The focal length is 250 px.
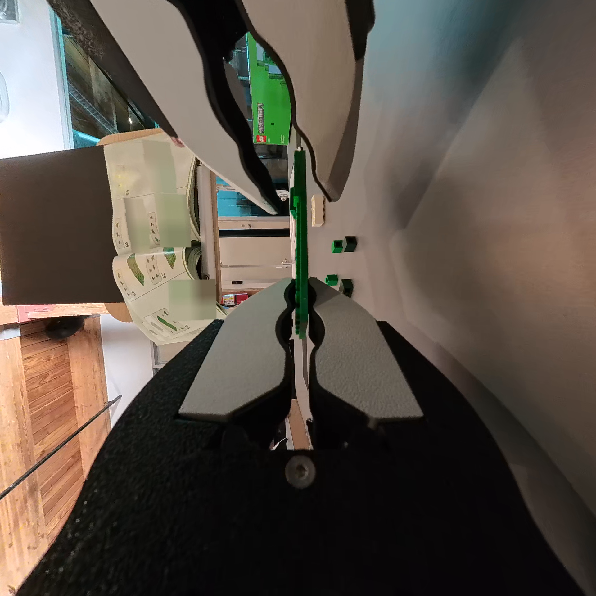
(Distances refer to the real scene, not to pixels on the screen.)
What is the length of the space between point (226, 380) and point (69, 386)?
476.0 centimetres

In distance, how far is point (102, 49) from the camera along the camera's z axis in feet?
0.275

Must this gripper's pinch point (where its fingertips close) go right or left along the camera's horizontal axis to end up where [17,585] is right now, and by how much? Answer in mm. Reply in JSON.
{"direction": "left", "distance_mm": 2752}

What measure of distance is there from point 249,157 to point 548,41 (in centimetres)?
9.9

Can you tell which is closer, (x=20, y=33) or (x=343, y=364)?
(x=343, y=364)

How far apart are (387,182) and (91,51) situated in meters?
0.135

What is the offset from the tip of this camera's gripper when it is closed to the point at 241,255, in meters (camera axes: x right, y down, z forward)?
(-0.863, -0.635, 3.687)

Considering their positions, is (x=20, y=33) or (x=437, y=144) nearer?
(x=437, y=144)

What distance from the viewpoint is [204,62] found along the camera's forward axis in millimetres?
83

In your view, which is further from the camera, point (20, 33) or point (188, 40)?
point (20, 33)

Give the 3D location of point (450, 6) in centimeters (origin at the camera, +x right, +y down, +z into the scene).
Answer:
(5.6, -10.7, 9.2)

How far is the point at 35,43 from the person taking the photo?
2.140 m

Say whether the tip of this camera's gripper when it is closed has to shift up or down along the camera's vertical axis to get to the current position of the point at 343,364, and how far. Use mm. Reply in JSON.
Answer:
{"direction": "down", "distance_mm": 30}

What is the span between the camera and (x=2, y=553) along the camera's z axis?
94.85 inches

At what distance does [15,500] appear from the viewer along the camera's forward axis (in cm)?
239.2

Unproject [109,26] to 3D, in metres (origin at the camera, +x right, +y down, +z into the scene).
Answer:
(-0.059, -0.085, 0.079)

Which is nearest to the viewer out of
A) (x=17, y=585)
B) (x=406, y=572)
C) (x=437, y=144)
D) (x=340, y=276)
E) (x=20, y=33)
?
(x=406, y=572)

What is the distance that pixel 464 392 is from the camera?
0.094 m

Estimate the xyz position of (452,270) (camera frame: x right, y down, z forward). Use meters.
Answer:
(0.060, -0.010, 0.097)

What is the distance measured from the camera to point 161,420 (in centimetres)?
6.2

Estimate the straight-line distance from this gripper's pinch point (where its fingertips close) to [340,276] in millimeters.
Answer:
101

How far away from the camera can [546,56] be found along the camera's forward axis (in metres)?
0.063

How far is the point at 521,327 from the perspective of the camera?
2.82 inches

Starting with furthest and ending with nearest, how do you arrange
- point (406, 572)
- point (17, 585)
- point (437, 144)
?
1. point (17, 585)
2. point (437, 144)
3. point (406, 572)

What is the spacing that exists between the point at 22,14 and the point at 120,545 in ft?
12.891

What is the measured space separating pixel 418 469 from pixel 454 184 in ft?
0.313

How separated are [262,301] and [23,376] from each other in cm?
359.4
